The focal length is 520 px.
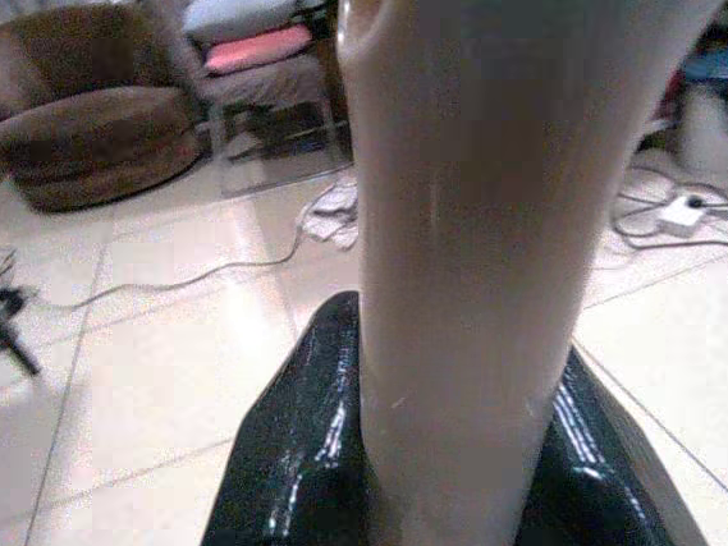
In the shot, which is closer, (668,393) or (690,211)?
(668,393)

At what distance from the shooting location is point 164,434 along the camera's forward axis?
0.990 m

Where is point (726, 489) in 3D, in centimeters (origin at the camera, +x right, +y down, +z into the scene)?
(52.8, 31.5, 73.7)

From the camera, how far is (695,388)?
0.859 meters

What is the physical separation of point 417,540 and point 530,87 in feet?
0.174

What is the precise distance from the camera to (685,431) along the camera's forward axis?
80.8 cm

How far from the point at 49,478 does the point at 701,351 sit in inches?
47.19

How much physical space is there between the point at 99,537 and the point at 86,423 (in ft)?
0.849

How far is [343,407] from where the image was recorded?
5.9 cm

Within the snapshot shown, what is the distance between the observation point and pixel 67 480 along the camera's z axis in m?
0.946

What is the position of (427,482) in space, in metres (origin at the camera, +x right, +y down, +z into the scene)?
(0.007, 0.023, 0.058)

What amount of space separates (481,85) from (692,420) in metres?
0.961

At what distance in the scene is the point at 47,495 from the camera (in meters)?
0.930

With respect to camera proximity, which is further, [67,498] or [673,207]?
[673,207]

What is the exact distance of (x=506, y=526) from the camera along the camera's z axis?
62mm

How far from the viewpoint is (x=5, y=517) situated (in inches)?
35.84

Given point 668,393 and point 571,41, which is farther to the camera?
point 668,393
